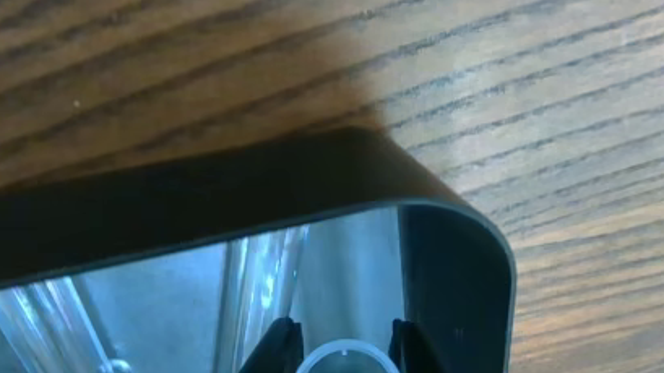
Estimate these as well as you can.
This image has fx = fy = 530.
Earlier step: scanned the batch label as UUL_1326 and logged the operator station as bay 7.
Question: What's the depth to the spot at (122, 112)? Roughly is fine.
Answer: about 4 inches

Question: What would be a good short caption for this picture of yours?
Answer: Dark container with clear tubes on wood grain

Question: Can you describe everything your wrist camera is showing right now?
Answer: I'm looking closely at a dark, round-cornered container resting on a surface with brown wood grain. Inside it are some clear, shiny, tube-like items. At the bottom edge, dark gripper fingers sit on either side of a round, pale-rimmed object.

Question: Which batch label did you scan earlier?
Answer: UUL_1326

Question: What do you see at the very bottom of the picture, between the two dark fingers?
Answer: It's a round object with a pale rim, only partly in view.

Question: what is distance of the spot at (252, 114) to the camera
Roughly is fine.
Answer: about 5 inches

